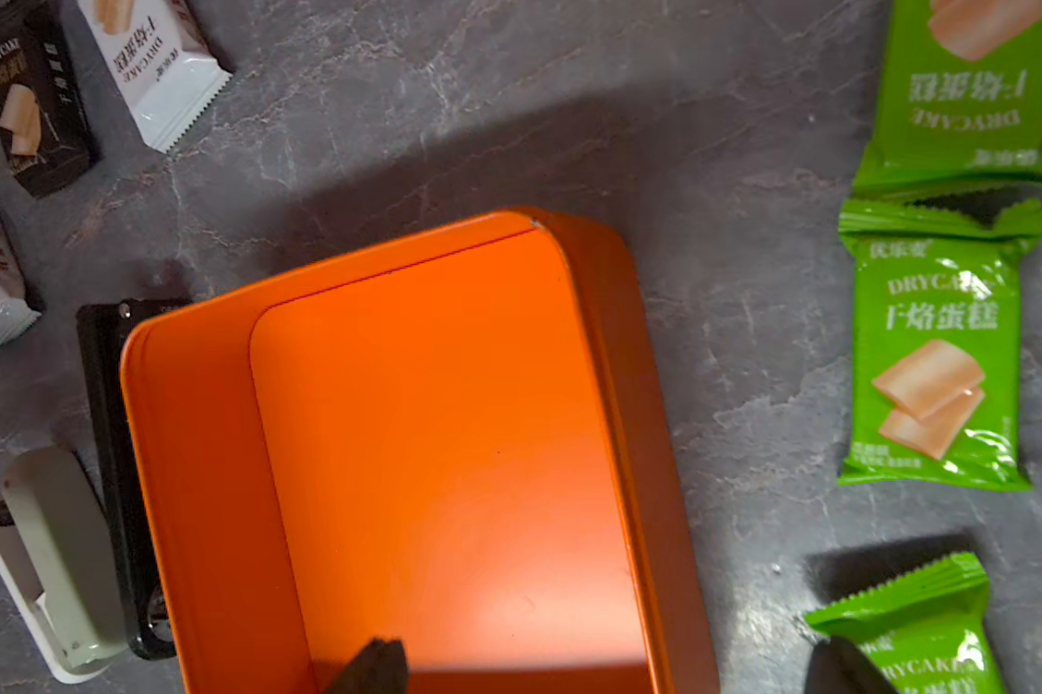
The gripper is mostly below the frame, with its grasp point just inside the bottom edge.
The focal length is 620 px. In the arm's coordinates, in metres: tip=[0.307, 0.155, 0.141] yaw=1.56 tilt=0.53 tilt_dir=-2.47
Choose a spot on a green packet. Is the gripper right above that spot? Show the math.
Green packet: pixel (935, 676)
Going straight down, the gripper lands at: (732, 459)
Error right in the image ≈ 0.064 m
Error up in the image ≈ -0.053 m
Image right, in the arm's axes = (cos(yaw), sin(yaw)) = (cos(1.56), sin(1.56)) = (0.011, 1.000)
Image up, in the arm's axes = (-sin(yaw), cos(yaw)) = (-1.000, 0.011)
Move = error right × image right + error up × image up = 0.064 × (0.011, 1.000) + (-0.053) × (-1.000, 0.011) = (0.054, 0.063) m
Target = tip + move = (0.307, 0.155) + (0.054, 0.063) = (0.361, 0.218) m
Distance to move = √(0.054² + 0.063²) = 0.083 m
Lined up (within 0.02 m)? 0.083 ≥ 0.02, so no
